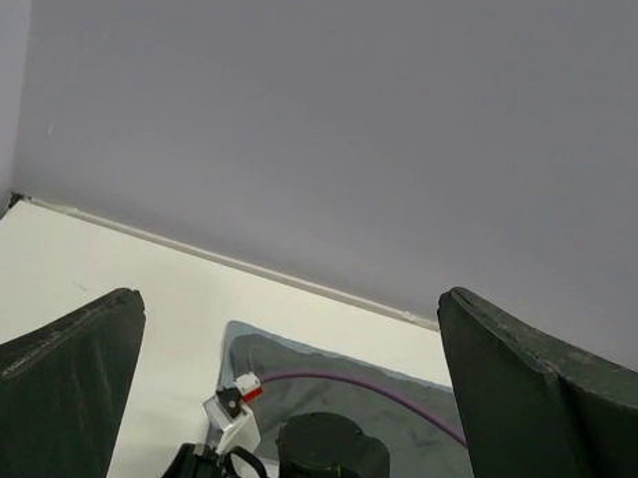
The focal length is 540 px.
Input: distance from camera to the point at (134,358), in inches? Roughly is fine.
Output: approximately 6in
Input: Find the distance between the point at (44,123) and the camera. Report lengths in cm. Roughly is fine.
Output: approximately 70cm
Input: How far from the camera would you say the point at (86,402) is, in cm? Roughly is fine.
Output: approximately 11cm
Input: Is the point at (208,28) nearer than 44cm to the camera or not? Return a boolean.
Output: false
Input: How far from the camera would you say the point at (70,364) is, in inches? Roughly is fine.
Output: approximately 4in
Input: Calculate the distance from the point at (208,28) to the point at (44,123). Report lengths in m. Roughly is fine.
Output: approximately 0.26m
